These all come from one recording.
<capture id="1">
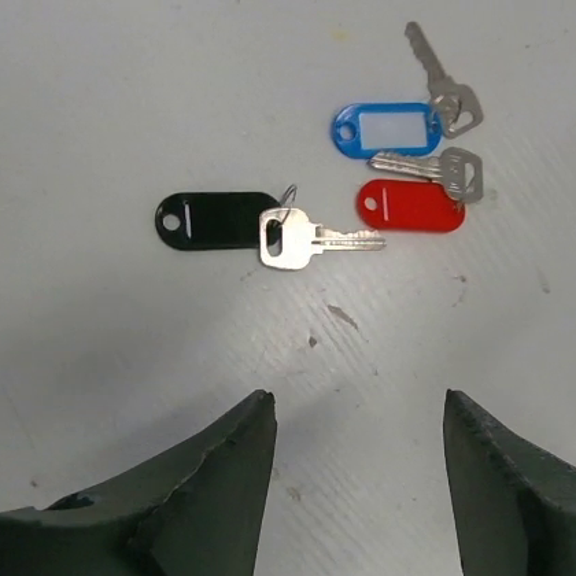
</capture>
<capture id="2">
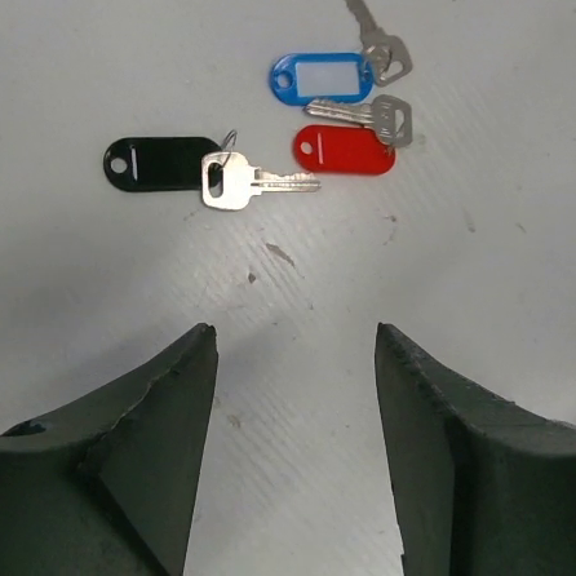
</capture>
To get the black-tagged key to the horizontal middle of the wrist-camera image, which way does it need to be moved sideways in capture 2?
Right
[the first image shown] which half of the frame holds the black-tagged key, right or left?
Left
